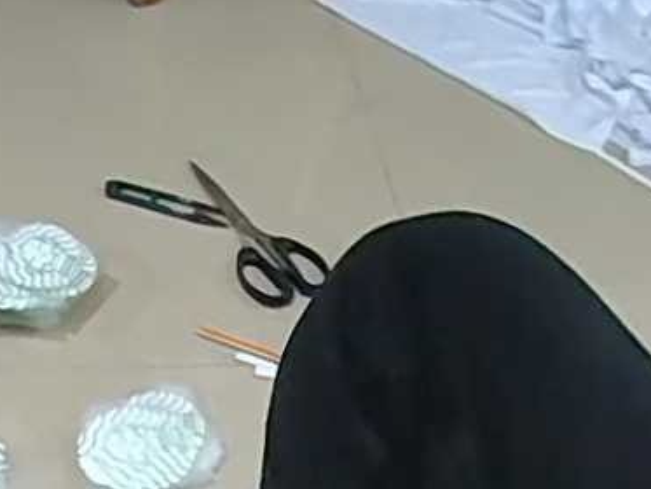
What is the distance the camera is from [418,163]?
1018mm

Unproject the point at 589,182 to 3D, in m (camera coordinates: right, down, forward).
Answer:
(0.248, -0.059, 0.997)

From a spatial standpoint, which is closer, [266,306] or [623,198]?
[266,306]

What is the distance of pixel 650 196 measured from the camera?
99.0cm

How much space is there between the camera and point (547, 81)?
43.51 inches

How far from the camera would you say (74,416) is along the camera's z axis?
2.357 feet

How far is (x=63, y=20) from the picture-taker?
1171 millimetres

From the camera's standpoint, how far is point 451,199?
3.351 feet

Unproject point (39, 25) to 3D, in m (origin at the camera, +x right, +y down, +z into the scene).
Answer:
(-0.342, -0.262, 1.183)

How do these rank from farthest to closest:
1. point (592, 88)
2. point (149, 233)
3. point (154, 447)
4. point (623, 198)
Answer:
point (592, 88)
point (623, 198)
point (149, 233)
point (154, 447)

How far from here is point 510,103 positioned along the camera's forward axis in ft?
3.507

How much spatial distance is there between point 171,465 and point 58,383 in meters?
0.118

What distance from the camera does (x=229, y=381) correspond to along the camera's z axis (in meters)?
0.750

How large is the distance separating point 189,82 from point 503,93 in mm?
344

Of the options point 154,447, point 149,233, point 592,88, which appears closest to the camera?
point 154,447

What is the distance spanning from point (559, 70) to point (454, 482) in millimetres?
789

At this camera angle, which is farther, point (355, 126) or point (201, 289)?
point (355, 126)

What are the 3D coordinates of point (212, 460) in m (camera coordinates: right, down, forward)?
(-0.077, 0.147, 0.688)

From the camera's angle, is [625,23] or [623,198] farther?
[625,23]

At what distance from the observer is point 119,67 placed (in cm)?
117.1

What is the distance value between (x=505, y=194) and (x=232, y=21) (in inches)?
13.67

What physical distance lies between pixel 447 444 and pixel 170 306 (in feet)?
1.414

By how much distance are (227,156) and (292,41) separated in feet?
0.543
